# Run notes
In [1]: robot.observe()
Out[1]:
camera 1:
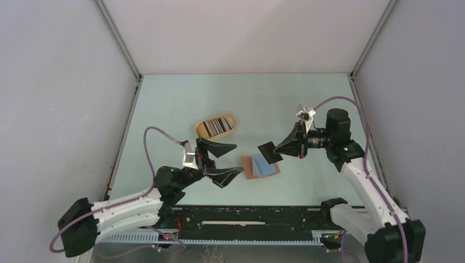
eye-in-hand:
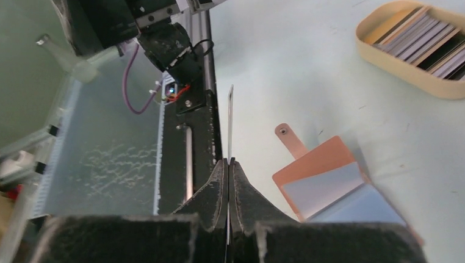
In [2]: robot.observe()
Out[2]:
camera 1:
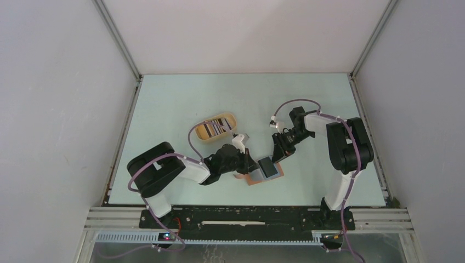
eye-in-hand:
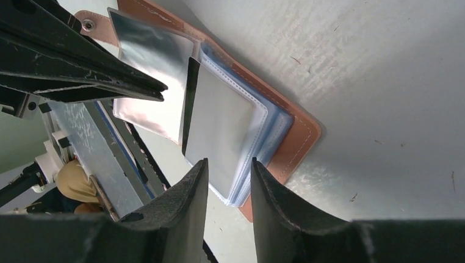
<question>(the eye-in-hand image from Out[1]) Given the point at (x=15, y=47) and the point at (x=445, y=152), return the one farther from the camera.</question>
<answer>The point at (x=15, y=47)</answer>
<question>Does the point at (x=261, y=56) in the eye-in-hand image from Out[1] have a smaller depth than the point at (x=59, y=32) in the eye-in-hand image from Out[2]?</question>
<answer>No</answer>
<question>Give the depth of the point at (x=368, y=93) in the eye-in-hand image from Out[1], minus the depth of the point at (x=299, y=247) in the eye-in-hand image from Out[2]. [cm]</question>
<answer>35.7 centimetres</answer>
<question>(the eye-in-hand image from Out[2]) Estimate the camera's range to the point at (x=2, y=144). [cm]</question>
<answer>147.9 centimetres</answer>
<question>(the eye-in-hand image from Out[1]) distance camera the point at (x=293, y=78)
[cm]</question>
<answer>48.3 centimetres</answer>
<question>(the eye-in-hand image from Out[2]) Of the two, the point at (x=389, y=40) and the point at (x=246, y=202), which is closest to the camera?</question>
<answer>The point at (x=389, y=40)</answer>
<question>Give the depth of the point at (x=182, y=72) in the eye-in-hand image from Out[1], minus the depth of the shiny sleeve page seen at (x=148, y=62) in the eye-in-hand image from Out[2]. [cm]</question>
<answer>37.8 centimetres</answer>
